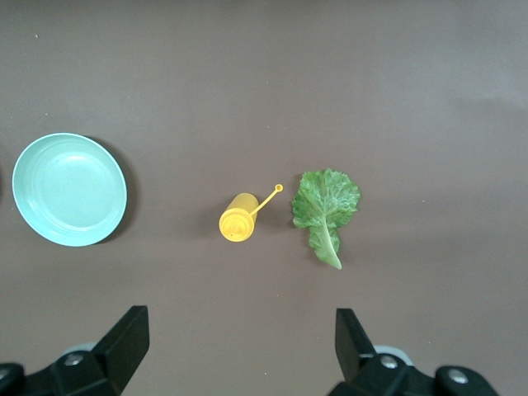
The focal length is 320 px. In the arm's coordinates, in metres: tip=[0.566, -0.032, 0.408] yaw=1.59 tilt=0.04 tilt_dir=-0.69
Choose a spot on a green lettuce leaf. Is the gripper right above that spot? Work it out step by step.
Green lettuce leaf: at (327, 197)
Going straight down, the gripper lands at: (264, 198)
Error right in the image ≈ 0.109 m
Error up in the image ≈ 0.004 m
Image right, in the arm's axes = (cos(yaw), sin(yaw)) = (cos(1.59), sin(1.59)) = (-0.019, 1.000)
Image up, in the arm's axes = (-sin(yaw), cos(yaw)) = (-1.000, -0.019)
Move = error right · image right + error up · image up = 0.109 · (-0.019, 1.000) + 0.004 · (-1.000, -0.019) = (-0.006, 0.109) m
Target = tip + move = (0.566, -0.032) + (-0.006, 0.109) = (0.560, 0.077) m
Distance to move = √((-0.006)² + 0.109²) = 0.109 m
Lined up (within 0.02 m)? 0.109 ≥ 0.02, so no
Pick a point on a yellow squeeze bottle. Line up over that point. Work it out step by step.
Yellow squeeze bottle: at (239, 218)
Going straight down, the gripper lands at: (264, 198)
Error right in the image ≈ -0.028 m
Error up in the image ≈ -0.003 m
Image right, in the arm's axes = (cos(yaw), sin(yaw)) = (cos(1.59), sin(1.59)) = (-0.019, 1.000)
Image up, in the arm's axes = (-sin(yaw), cos(yaw)) = (-1.000, -0.019)
Move = error right · image right + error up · image up = -0.028 · (-0.019, 1.000) + (-0.003) · (-1.000, -0.019) = (0.004, -0.028) m
Target = tip + move = (0.566, -0.032) + (0.004, -0.028) = (0.570, -0.060) m
Distance to move = √(0.004² + (-0.028)²) = 0.028 m
Lined up before moving (within 0.02 m)? 0.028 ≥ 0.02, so no
